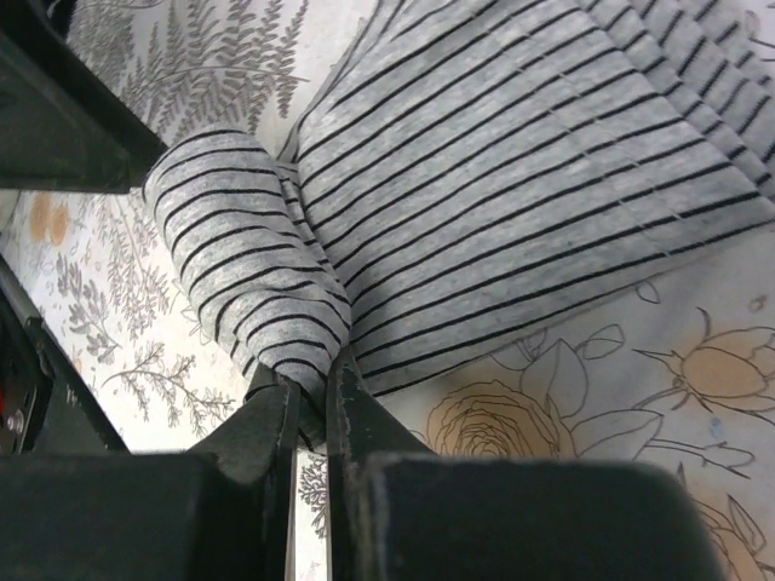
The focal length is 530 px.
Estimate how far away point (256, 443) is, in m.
0.083
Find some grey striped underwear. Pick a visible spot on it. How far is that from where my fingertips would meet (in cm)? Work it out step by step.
Where the fingertips would meet: at (314, 361), depth ≈ 14.9 cm
Grey striped underwear: at (538, 145), depth ≈ 11.3 cm
Ahead = object depth - fingertip depth = 11.3 - 14.9 = -3.6 cm
Right of the fingertips ≈ 4.9 cm
Down from the fingertips ≈ -5.1 cm
Total distance = sqrt(ahead^2 + right^2 + down^2) = sqrt((-3.6)^2 + 4.9^2 + (-5.1)^2) = 7.9 cm
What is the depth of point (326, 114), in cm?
15.7
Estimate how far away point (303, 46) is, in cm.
19.6
